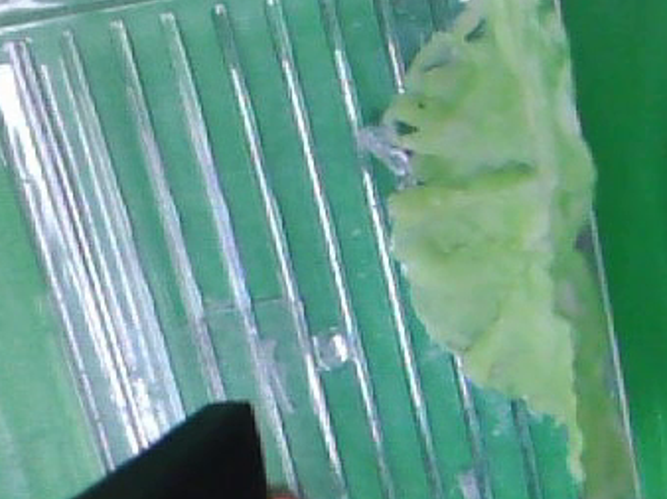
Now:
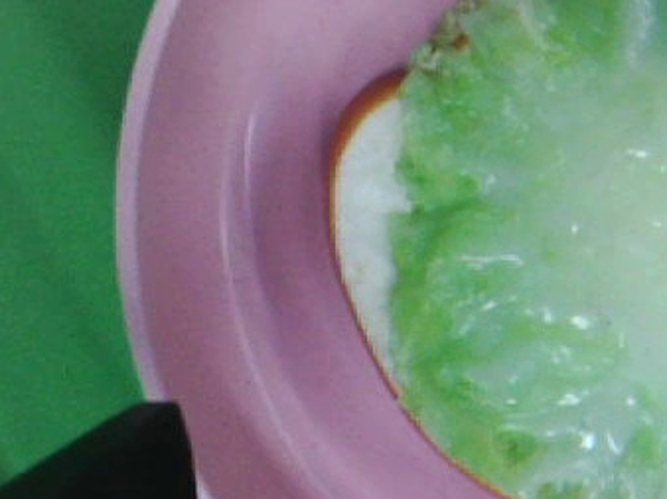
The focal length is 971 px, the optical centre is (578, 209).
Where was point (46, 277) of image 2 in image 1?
out of view
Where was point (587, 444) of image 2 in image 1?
out of view
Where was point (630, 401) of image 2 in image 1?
out of view
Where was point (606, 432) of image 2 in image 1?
out of view
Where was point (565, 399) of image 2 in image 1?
out of view
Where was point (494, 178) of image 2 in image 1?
out of view
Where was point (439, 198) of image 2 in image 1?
out of view
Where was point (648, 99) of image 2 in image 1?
out of view
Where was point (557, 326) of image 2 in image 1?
out of view
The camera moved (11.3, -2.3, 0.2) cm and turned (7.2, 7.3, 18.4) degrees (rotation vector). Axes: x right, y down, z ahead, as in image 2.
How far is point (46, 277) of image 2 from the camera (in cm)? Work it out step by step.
Same point in image 1: out of view, so can't triangulate
Depth: about 19.5 cm
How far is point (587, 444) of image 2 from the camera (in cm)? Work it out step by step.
Same point in image 1: out of view, so can't triangulate
Depth: about 18.5 cm
